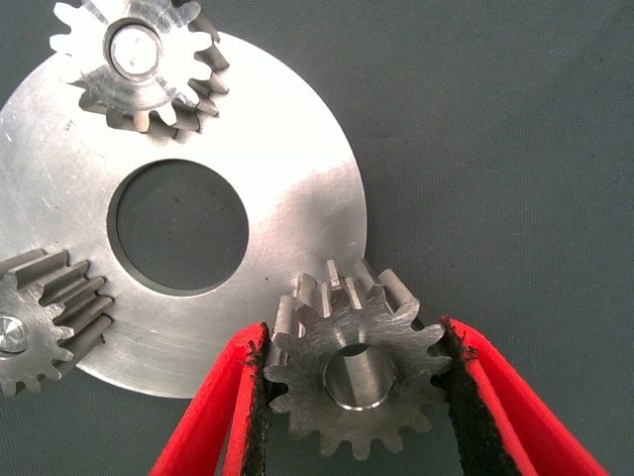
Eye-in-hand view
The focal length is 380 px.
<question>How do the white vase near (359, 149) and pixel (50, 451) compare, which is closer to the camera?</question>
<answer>Can't see any white vase.</answer>
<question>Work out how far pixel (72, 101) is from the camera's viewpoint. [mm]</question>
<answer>124 mm.</answer>
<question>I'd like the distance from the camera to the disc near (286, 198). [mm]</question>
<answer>135 mm.</answer>
